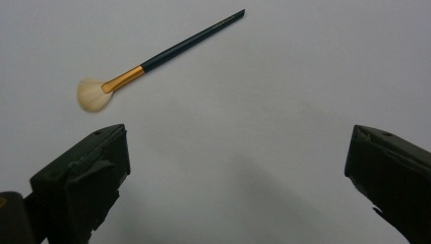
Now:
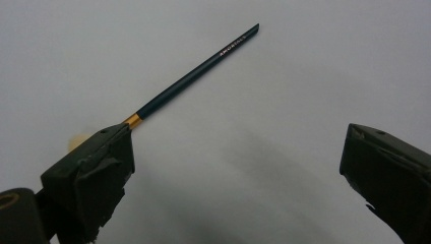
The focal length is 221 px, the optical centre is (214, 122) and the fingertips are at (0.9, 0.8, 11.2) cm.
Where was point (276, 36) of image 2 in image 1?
[259, 19]
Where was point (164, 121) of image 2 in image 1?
[162, 76]
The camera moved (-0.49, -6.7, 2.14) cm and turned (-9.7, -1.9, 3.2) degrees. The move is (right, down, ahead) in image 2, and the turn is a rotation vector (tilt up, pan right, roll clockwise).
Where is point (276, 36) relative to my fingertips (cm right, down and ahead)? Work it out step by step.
Same point in image 1: (259, 19)
Lens distortion: small
Corrected for the turn = (259, 19) rotated by (9.7, 1.9, -3.2) degrees = (264, -35)
Parallax in y = -35 - 36 = -71 px
Pixels from centre = -35 - 122 = -157 px
Depth = (focal length · move down - pixels from centre · move ahead) / parallax = (221 · (-6.7) - (-157) · 2.14) / (-71) = (-1480.7 - (-335.98)) / (-71) = -1144.72 / (-71) = 16.1 cm
Right of the camera = (x - centre x) · depth / focal length = (276 - 214) · 16.1 / 221 = 4.5 cm
Down from the camera = (y - centre y) · depth / focal length = (36 - 122) · 16.1 / 221 = -6.3 cm
Offset = (right, down, depth) - fingertips = (4.5, -6.3, 16.1) - (0.9, 0.8, 11.2) = (3.6, -7.1, 4.9) cm
Between the fingers? no
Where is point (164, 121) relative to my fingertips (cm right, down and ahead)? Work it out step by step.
Same point in image 1: (162, 76)
Lens distortion: small
Corrected for the turn = (162, 76) rotated by (9.7, 1.9, -3.2) degrees = (164, 39)
Parallax in y = 39 - 121 = -82 px
Pixels from centre = 39 - 122 = -83 px
Depth = (focal length · move down - pixels from centre · move ahead) / parallax = (221 · (-6.7) - (-83) · 2.14) / (-82) = (-1480.7 - (-177.62)) / (-82) = -1303.08 / (-82) = 15.9 cm
Right of the camera = (x - centre x) · depth / focal length = (164 - 214) · 15.9 / 221 = -3.6 cm
Down from the camera = (y - centre y) · depth / focal length = (121 - 122) · 15.9 / 221 = -0.1 cm
Offset = (right, down, depth) - fingertips = (-3.6, -0.1, 15.9) - (0.9, 0.8, 11.2) = (-4.5, -0.9, 4.7) cm
Between the fingers? no
